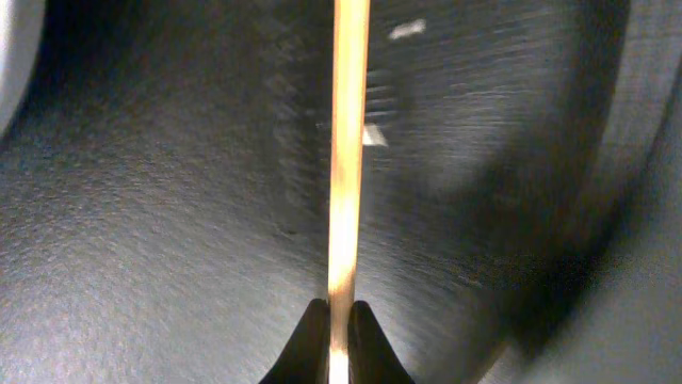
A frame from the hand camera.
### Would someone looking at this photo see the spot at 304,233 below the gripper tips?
no

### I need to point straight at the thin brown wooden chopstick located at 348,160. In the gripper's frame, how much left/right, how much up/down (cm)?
right by 0.3cm, up by 4.2cm

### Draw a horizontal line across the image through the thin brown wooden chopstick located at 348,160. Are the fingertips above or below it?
below

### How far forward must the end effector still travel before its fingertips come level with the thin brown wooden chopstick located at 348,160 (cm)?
0.9cm

